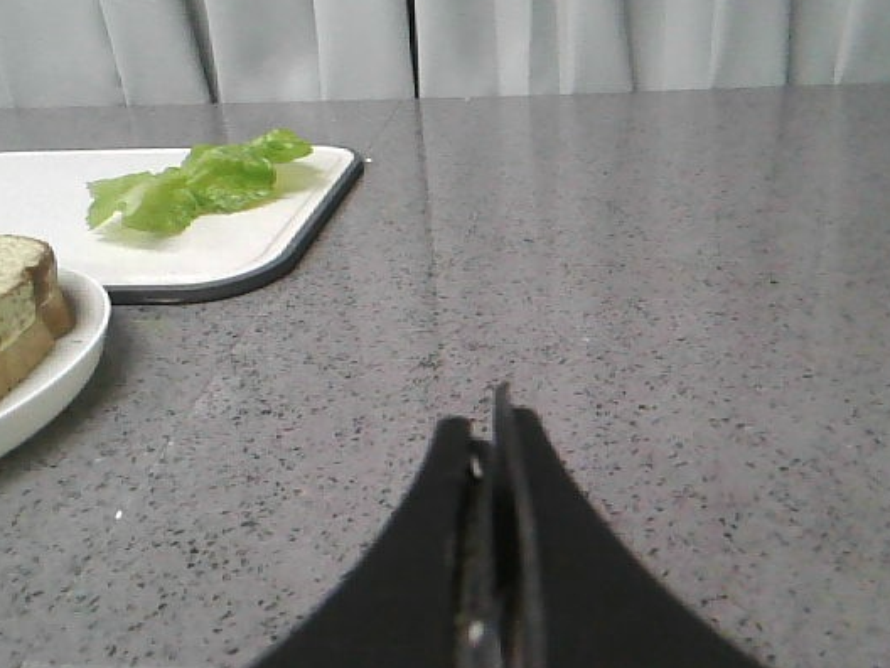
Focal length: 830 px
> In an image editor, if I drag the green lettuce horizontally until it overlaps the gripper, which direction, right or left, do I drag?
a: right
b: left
a
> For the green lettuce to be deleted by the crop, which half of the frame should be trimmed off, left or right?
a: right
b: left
b
